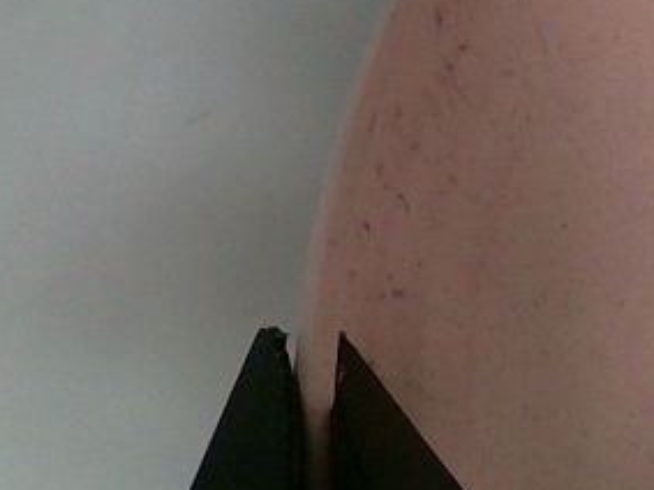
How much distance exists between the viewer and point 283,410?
8.7cm

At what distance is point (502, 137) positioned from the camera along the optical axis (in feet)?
0.44

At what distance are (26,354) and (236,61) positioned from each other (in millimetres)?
117

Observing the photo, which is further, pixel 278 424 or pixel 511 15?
pixel 511 15

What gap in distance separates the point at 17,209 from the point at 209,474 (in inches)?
8.85

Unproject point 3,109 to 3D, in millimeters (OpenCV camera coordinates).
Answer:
(-107, -44, 294)

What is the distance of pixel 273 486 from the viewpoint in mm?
78

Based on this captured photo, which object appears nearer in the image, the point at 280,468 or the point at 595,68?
the point at 280,468

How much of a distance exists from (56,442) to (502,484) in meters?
0.17

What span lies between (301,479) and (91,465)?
0.19m

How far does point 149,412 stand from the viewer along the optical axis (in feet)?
0.88

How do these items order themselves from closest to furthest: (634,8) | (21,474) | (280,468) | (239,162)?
(280,468), (634,8), (21,474), (239,162)

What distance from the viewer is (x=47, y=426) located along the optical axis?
0.26 metres

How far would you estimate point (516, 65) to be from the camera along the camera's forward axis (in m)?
0.14

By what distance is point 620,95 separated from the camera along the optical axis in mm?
145

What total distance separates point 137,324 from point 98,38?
0.10 meters

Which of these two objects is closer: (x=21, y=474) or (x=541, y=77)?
(x=541, y=77)

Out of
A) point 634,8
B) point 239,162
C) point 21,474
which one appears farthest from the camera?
point 239,162

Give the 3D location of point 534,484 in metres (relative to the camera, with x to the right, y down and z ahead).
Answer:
(0.027, 0.031, 0.131)

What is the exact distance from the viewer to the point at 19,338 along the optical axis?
0.27 metres

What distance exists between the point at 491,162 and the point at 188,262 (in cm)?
16.5

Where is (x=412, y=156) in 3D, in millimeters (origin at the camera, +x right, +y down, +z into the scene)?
(11, -12, 123)

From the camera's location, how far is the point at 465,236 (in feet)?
0.42
